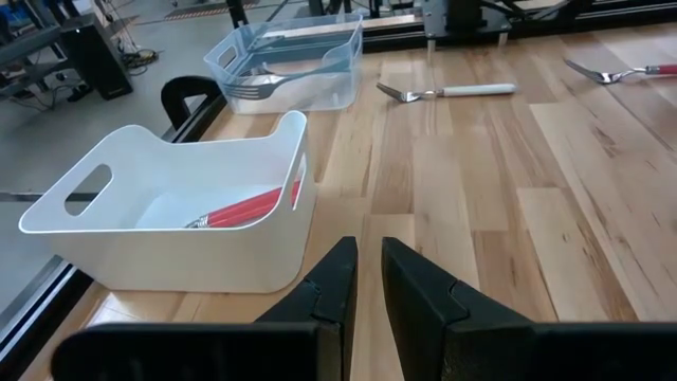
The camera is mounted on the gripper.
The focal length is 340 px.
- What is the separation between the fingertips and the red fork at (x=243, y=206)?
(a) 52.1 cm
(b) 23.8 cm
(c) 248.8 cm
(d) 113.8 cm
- (b)
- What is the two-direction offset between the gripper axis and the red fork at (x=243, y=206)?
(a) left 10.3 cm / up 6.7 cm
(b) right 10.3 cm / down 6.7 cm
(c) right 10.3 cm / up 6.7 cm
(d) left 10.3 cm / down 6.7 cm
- (d)
